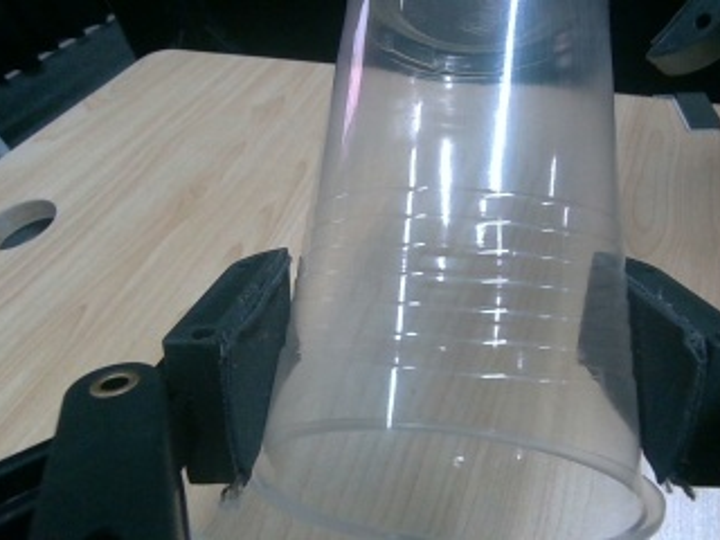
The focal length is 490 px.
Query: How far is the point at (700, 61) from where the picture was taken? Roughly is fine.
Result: 0.11 metres.
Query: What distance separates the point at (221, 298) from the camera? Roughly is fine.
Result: 0.08 metres.
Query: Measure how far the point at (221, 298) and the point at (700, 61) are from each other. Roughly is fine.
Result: 0.12 metres.
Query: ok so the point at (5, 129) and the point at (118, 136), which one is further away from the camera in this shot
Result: The point at (5, 129).
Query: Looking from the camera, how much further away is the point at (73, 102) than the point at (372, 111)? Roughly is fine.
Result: 1.75 metres.
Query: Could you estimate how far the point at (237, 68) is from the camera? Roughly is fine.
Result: 0.47 metres.
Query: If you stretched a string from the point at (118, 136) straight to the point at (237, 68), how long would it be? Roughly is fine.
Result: 0.13 metres.
